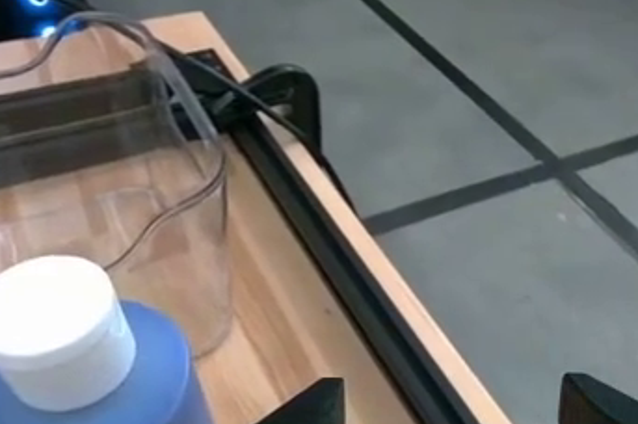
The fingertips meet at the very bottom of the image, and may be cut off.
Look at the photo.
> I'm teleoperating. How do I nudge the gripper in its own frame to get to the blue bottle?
Left by 0.08 meters, down by 0.01 meters, forward by 0.02 meters
